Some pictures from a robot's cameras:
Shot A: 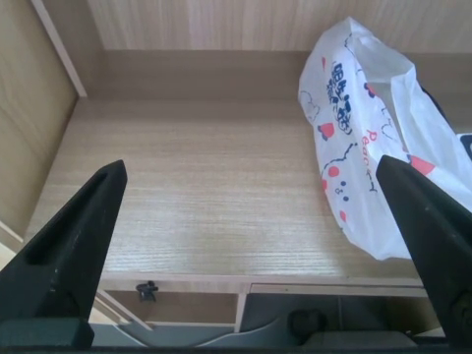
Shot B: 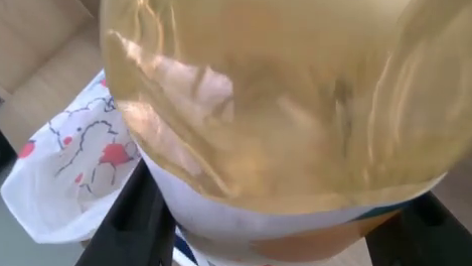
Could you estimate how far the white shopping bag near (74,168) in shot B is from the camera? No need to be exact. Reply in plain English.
Depth: 0.42 m.
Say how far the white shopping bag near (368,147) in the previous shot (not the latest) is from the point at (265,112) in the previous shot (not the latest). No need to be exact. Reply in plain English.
Close to 0.23 m.
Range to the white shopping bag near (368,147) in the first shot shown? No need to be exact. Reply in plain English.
0.36 m, roughly.
